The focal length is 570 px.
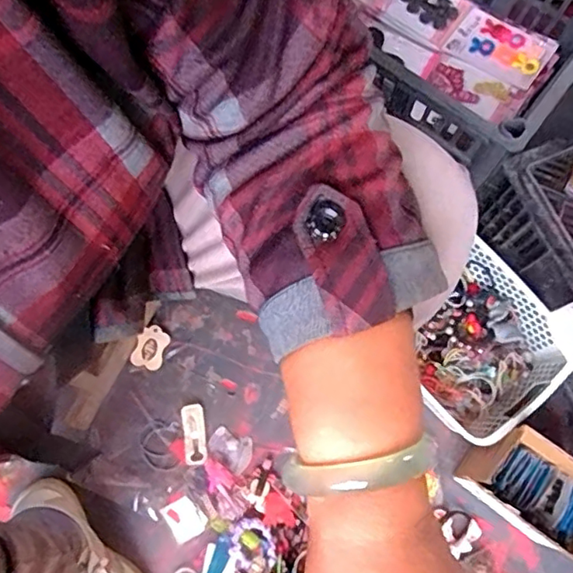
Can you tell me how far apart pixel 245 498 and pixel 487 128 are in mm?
526

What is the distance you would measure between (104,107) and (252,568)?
0.620m

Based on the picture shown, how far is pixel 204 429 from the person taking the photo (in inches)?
29.78

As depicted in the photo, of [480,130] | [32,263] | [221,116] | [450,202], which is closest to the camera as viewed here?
[32,263]

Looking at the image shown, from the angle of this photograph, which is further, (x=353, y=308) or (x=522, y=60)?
(x=522, y=60)

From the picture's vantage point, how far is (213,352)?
2.607ft

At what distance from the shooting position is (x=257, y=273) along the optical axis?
0.940 feet

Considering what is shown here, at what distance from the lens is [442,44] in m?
0.871

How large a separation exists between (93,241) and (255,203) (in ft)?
0.265

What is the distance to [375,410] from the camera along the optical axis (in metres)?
0.254

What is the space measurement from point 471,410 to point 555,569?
0.744ft

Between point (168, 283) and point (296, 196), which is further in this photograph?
point (168, 283)

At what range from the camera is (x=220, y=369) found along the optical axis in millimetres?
788

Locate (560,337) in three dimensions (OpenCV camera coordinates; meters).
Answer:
(0.315, 0.058, 0.651)

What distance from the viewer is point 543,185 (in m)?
0.680

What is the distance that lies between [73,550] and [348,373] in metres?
0.502

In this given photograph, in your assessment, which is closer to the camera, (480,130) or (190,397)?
(480,130)

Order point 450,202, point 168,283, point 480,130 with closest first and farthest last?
point 450,202 < point 168,283 < point 480,130

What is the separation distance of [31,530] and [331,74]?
55.3 centimetres

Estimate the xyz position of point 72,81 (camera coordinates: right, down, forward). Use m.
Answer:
(-0.081, -0.078, 0.215)

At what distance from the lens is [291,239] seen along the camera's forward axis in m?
0.270

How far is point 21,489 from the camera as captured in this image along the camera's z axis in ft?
2.432

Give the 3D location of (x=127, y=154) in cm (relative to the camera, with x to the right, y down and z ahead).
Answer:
(-7.4, -6.2, 26.4)
